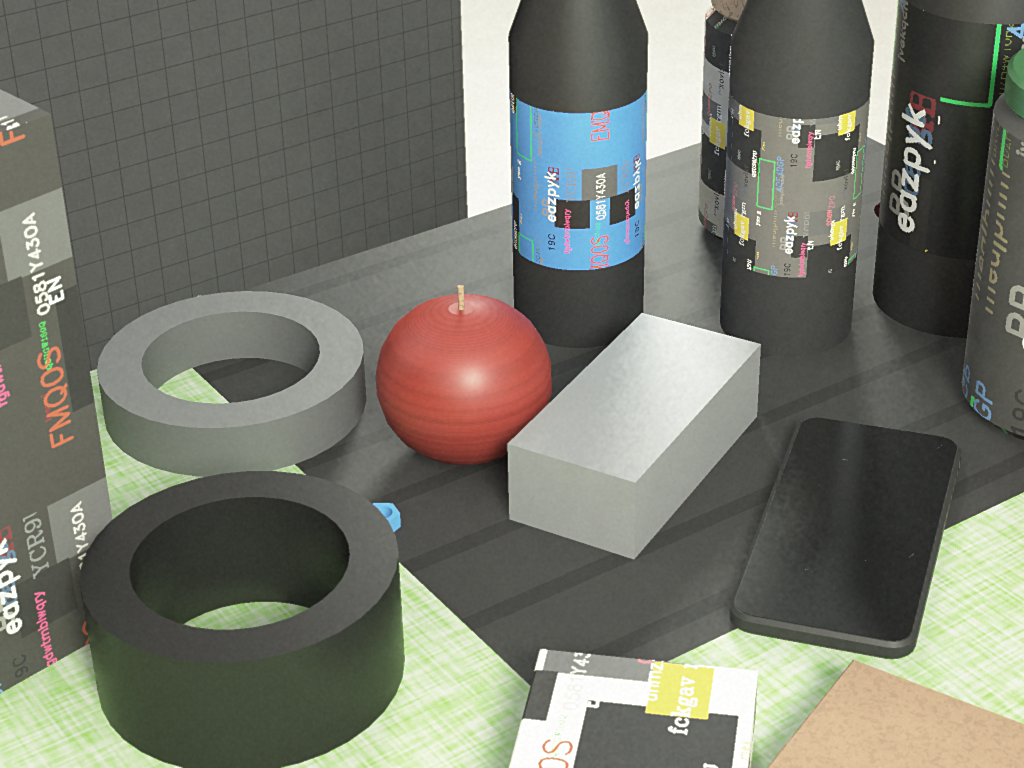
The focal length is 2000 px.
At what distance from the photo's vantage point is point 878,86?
11.269 feet

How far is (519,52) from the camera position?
0.843 meters

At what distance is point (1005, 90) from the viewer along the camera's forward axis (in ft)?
2.578

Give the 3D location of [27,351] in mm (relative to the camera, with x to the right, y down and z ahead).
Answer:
(-160, -11, 662)

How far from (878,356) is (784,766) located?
11.62 inches

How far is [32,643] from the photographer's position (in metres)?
0.711

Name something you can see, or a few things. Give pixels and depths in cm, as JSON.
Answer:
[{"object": "phone", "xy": [849, 539], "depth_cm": 76.4}]

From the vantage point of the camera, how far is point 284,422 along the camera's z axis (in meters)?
0.816

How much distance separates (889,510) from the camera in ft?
2.556

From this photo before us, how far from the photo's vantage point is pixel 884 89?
3.424 meters

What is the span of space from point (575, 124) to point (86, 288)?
552mm

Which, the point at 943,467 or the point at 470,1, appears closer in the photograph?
the point at 943,467

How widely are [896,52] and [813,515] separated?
0.726 ft

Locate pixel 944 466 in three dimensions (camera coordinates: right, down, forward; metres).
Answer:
(0.174, 0.033, 0.804)

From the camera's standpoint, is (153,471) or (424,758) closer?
(424,758)

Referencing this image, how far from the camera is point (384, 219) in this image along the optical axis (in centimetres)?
142.3

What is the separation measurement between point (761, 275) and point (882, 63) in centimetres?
274.5
